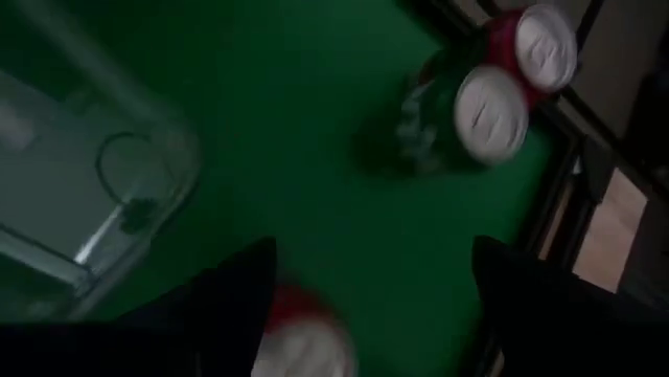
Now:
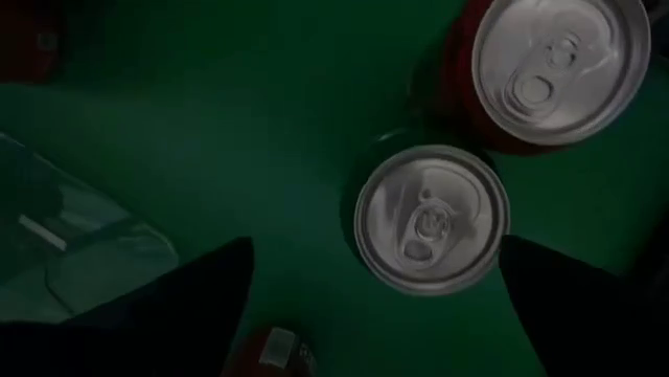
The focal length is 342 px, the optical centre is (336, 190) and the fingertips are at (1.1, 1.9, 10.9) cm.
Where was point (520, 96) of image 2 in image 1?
[533, 57]
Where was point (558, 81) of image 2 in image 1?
[547, 55]
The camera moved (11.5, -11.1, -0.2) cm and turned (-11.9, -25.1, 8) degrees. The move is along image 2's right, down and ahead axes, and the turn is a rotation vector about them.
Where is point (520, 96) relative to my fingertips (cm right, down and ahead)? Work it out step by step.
Match in image 1: (533, 57)
Lens distortion: small
Without the rotation = (533, 57) rotated by (11.9, 25.1, -8) degrees = (848, -205)
Parallax in x = 848 − 520 = 328 px
Pixels from centre = 848 − 336 = 512 px
Depth = (focal length × move right − pixels from centre × move ahead) ÷ parallax = (342 × 11.5 − 512 × (-0.2)) ÷ 328 = (3933 − (-102.4)) ÷ 328 = 4035.4 ÷ 328 = 12.3 cm
Right of the camera = (x − centre x) × depth ÷ focal length = (520 − 336) × 12.3 ÷ 342 = 6.6 cm
Down from the camera = (y − centre y) × depth ÷ focal length = (96 − 190) × 12.3 ÷ 342 = -3.4 cm
From the fingertips = (right, down, depth) − fingertips = (6.6, -3.4, 12.3) − (1.1, 1.9, 10.9) = (5.5, -5.3, 1.4) cm
Between the fingers? no
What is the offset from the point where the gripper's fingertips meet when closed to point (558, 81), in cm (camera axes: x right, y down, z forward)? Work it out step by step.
Match in image 1: (547, 55)
Lens distortion: small
Without the rotation = (547, 55) rotated by (11.9, 25.1, -8) degrees = (888, -224)
Parallax in x = 888 − 558 = 330 px
Pixels from centre = 888 − 336 = 552 px
Depth = (focal length × move right − pixels from centre × move ahead) ÷ parallax = (342 × 11.5 − 552 × (-0.2)) ÷ 330 = (3933 − (-110.4)) ÷ 330 = 4043.4 ÷ 330 = 12.3 cm
Right of the camera = (x − centre x) × depth ÷ focal length = (558 − 336) × 12.3 ÷ 342 = 8.0 cm
Down from the camera = (y − centre y) × depth ÷ focal length = (81 − 190) × 12.3 ÷ 342 = -3.9 cm
From the fingertips = (right, down, depth) − fingertips = (8.0, -3.9, 12.3) − (1.1, 1.9, 10.9) = (6.9, -5.8, 1.4) cm
Between the fingers? no
